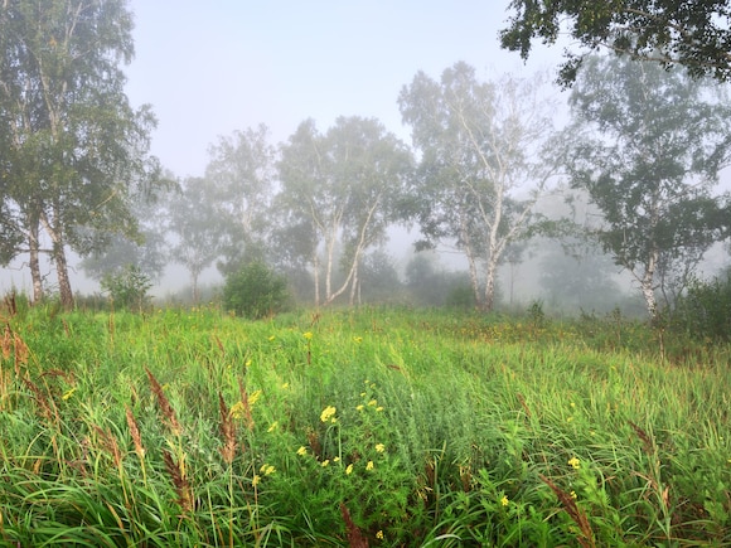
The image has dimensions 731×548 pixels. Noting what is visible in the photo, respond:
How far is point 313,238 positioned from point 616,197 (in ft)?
69.7

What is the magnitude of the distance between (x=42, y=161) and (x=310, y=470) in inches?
690

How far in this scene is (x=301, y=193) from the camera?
1001 inches

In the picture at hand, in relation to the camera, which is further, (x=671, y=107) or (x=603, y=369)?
(x=671, y=107)

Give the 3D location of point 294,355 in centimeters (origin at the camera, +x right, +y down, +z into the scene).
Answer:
(-90, 104, 444)

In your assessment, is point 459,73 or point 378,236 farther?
point 378,236

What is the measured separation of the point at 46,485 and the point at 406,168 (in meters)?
24.2

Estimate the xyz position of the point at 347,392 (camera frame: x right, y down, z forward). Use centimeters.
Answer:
(-14, 88, 262)

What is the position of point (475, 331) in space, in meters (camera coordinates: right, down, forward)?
(2.84, 1.49, 9.07)

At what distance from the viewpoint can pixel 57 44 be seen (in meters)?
14.8

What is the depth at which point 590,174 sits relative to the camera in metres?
16.3

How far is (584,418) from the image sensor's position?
272 cm

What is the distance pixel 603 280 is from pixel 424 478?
51.1 metres

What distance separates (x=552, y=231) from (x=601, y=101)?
6.33 meters

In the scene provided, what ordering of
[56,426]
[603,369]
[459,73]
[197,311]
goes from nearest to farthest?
[56,426] < [603,369] < [197,311] < [459,73]

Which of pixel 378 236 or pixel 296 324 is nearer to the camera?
pixel 296 324

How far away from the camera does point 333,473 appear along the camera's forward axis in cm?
201

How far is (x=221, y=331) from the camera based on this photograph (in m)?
5.52

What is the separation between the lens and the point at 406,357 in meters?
4.30

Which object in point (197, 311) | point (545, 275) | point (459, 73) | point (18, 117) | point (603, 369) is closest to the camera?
point (603, 369)

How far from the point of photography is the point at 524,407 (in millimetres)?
2606

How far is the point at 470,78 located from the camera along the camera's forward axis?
2101 centimetres

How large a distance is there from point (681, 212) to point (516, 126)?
27.1 ft
